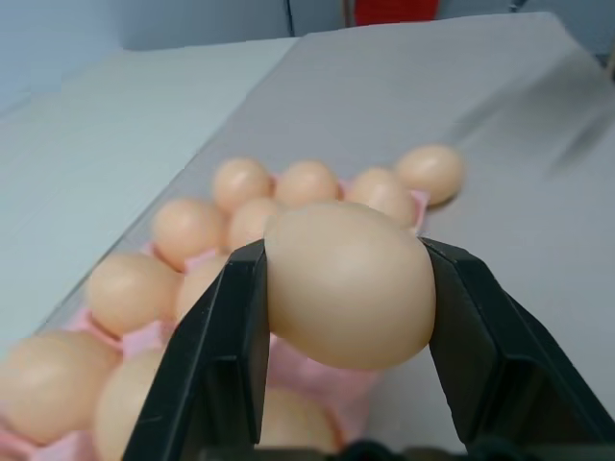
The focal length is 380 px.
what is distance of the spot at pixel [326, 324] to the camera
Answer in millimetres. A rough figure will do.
The spot at pixel [326, 324] lies at roughly 83 millimeters from the camera.
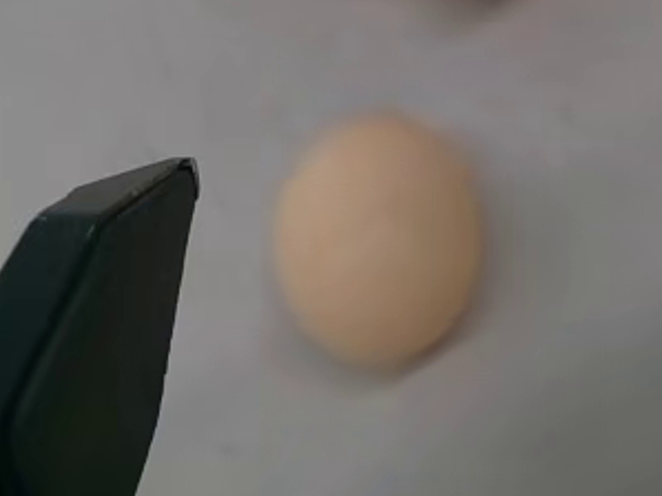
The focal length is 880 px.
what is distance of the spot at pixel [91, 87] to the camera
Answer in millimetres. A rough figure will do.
The spot at pixel [91, 87] lies at roughly 226 millimeters from the camera.
